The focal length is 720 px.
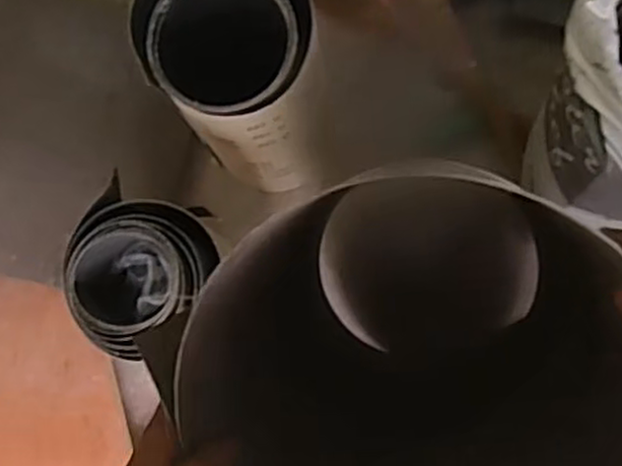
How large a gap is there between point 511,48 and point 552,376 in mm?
447

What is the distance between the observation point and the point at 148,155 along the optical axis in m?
1.046

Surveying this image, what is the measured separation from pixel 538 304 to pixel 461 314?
0.341 ft

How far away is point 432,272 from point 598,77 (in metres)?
0.426

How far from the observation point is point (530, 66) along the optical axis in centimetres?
101.7

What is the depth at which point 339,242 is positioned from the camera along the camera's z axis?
1.011 metres

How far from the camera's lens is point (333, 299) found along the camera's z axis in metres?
1.012

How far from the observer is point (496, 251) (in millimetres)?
985

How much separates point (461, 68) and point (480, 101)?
0.176 ft

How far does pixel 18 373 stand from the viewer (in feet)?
3.313

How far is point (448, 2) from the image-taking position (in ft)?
3.098

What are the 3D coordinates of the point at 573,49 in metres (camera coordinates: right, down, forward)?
(0.233, -0.160, 0.654)

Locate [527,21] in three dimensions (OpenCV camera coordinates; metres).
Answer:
(0.292, -0.279, 0.994)

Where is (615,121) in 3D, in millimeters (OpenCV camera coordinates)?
(265, -94, 634)

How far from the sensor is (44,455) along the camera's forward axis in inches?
38.78

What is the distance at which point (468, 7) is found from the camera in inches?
37.74

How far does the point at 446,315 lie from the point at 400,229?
0.451 feet

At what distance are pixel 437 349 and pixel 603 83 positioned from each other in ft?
1.570
